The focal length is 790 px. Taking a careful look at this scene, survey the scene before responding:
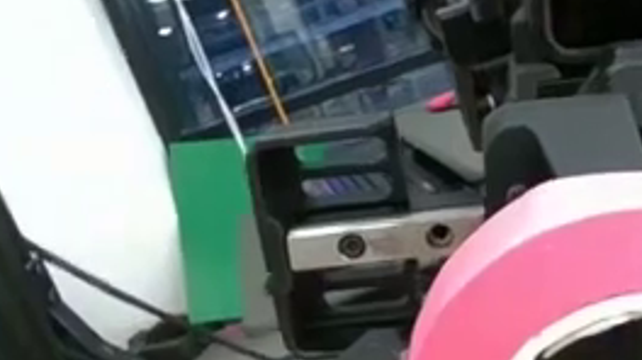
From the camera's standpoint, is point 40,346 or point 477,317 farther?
point 40,346

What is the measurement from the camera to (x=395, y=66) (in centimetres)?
366.4

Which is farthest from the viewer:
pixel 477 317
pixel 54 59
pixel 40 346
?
pixel 54 59

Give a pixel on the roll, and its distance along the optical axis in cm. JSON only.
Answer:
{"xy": [640, 305], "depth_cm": 8.4}

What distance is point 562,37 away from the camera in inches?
7.43

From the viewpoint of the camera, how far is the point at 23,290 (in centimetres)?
55.9

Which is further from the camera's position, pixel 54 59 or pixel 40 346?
pixel 54 59

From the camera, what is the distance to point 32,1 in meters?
3.385

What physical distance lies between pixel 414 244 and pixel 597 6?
0.072m

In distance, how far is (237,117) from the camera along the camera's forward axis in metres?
3.778

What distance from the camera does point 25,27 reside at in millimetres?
3337

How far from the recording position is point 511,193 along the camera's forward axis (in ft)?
0.522

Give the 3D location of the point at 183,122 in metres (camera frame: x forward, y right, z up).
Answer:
(3.817, -0.630, 0.264)

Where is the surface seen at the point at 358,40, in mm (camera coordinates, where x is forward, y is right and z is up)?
(3651, 185, 639)

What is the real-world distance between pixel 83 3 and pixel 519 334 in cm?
376.1

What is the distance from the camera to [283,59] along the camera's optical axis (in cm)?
370.3

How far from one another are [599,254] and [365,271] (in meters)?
0.113

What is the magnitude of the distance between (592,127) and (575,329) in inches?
2.97
